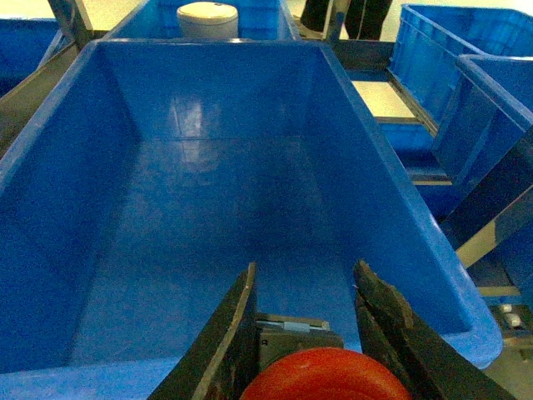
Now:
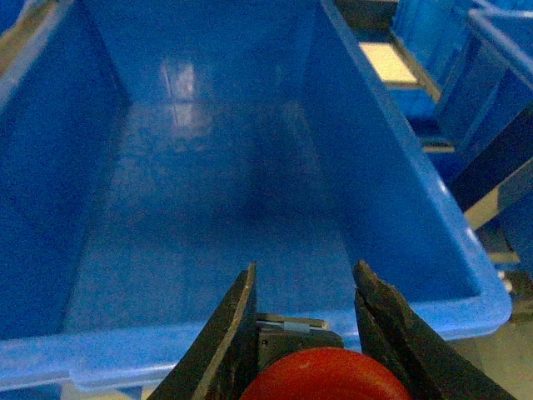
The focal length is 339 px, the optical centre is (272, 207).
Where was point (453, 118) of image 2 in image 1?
[450, 153]
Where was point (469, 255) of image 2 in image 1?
[460, 289]
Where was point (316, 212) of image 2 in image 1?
[317, 245]
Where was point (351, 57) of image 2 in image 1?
[347, 97]
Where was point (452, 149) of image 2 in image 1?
[450, 182]
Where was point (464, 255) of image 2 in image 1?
[455, 289]
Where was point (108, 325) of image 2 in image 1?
[113, 357]
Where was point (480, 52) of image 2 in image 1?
[471, 93]
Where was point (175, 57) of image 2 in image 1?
[184, 97]
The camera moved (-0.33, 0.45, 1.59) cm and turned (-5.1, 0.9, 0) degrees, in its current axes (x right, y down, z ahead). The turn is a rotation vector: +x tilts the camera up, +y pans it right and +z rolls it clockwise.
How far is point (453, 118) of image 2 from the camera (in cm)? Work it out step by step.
In image 1: (450, 153)
Lens distortion: small
With the camera's turn undone = (450, 153) rotated by (5.1, -0.9, 0) degrees = (446, 122)
Shift in x = 446 - 453 = -7 px, too small to triangulate
Depth by eye ~ 56.2 cm
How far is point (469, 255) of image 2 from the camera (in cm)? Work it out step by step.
In image 1: (460, 289)
Lens distortion: small
With the camera's turn undone = (460, 289) rotated by (5.1, -0.9, 0) degrees = (450, 257)
Shift in x = 450 - 469 = -19 px
Pixels from centre = 450 - 272 = 178 px
Depth = (focal length * move right - pixels from centre * move ahead) / shift = (339 * (-0.33) - 178 * 1.59) / (-19) = (-111.87 - 283.02) / (-19) = -394.89 / (-19) = 20.8 cm
